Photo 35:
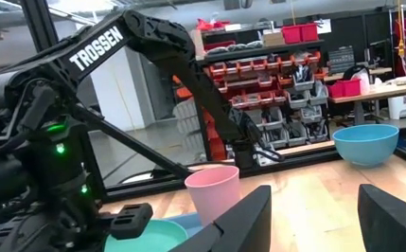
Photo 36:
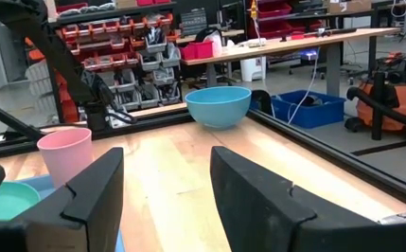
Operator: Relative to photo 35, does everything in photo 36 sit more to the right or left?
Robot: left
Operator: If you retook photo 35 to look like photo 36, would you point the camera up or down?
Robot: down
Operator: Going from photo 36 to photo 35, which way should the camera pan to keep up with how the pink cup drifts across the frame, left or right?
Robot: right
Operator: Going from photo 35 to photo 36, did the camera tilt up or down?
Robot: down
